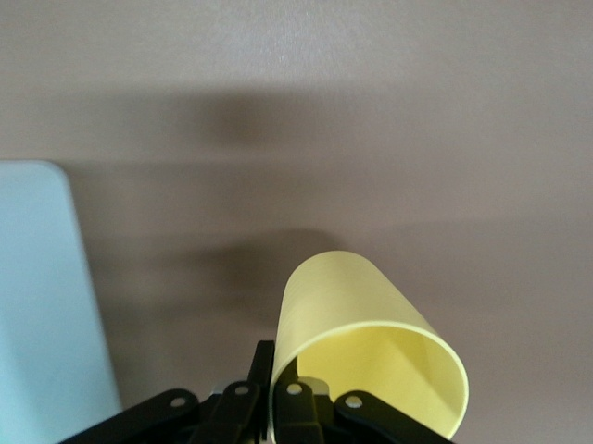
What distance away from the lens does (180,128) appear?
213mm

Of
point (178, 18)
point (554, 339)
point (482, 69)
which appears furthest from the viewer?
point (554, 339)

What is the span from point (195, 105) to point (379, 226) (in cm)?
14.3

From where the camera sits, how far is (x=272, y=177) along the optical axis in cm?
23.1

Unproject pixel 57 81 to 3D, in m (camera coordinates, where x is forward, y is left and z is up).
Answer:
(0.198, 0.134, 0.080)

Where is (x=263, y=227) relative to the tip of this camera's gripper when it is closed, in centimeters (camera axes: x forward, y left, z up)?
(8.1, 1.4, 6.1)

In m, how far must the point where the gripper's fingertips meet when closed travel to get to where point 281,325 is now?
0.017

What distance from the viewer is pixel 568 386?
0.341 meters

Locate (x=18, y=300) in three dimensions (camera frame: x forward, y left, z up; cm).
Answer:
(24.1, 19.1, -5.0)

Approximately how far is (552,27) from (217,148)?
21.1 centimetres

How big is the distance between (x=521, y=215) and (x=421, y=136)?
0.334 feet

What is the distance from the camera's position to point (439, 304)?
0.286 m

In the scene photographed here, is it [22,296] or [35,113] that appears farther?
[22,296]

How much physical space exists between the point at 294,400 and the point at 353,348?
0.108 m

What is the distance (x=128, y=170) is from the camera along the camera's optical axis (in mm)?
221

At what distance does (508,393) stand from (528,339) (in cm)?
6.6

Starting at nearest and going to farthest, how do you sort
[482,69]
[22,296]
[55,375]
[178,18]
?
[178,18] < [482,69] < [22,296] < [55,375]

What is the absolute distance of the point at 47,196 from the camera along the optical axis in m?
0.217

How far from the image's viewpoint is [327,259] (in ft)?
0.675

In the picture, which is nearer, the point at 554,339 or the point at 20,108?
the point at 20,108

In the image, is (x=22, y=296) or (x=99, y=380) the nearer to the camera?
(x=22, y=296)

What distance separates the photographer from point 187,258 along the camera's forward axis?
0.249m

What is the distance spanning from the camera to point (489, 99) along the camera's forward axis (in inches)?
8.80

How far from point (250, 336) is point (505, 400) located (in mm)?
258

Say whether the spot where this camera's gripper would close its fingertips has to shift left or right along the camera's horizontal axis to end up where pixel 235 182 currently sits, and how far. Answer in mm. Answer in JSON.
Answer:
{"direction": "left", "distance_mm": 30}

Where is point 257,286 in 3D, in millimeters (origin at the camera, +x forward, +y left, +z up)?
(264, 31, -44)

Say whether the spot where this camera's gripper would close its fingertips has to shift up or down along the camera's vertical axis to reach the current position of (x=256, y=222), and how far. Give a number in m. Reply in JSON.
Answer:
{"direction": "up", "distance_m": 0.065}
